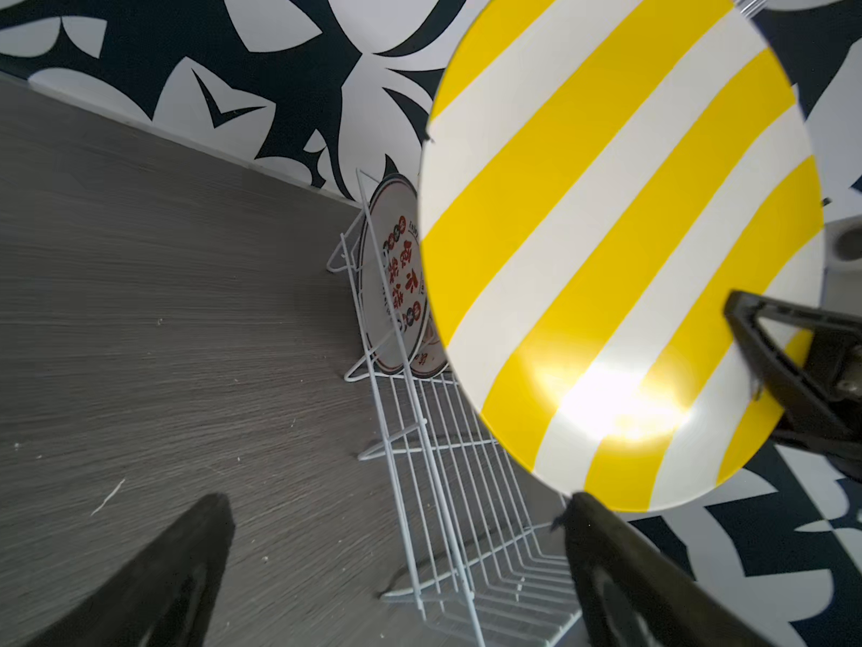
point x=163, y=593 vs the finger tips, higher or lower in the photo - lower
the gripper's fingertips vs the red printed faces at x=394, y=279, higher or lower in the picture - lower
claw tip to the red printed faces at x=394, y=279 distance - 13 inches
